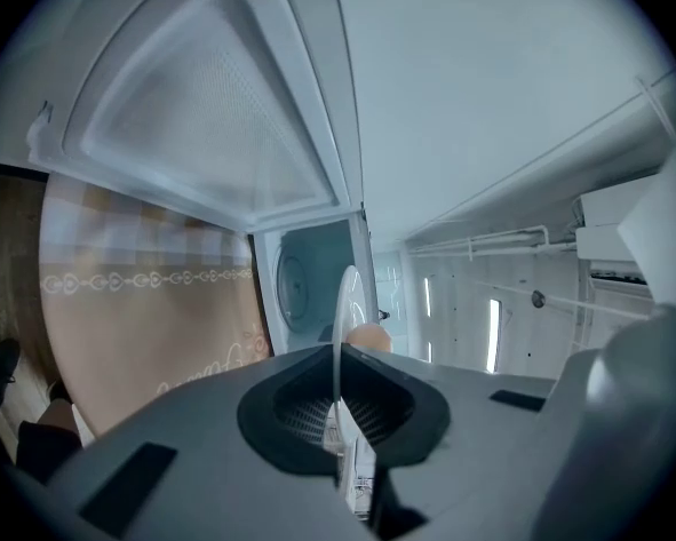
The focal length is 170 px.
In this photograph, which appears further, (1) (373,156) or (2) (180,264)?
(1) (373,156)

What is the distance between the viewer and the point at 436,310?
4806mm

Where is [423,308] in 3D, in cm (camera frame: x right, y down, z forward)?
(263.7, 117.4, 496.4)

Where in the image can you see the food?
[368,340]

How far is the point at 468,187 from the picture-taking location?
1.040 metres

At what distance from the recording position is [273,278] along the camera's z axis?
34.9 cm

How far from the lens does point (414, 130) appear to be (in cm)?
47.9

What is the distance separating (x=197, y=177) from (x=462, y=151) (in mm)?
968

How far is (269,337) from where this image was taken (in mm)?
377

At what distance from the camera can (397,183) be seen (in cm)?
95.1

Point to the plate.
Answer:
(341, 317)

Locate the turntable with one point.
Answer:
(294, 287)

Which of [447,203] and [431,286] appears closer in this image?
[447,203]

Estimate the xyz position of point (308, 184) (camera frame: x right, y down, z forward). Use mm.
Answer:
(-35, -101, 187)

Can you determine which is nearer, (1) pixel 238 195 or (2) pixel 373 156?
(1) pixel 238 195

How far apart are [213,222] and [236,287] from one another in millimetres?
127

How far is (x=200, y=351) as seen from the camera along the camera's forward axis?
19.5 cm

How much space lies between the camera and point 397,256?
5678mm

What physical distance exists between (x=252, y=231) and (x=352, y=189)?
0.219 m

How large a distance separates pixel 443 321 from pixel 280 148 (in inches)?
232.22
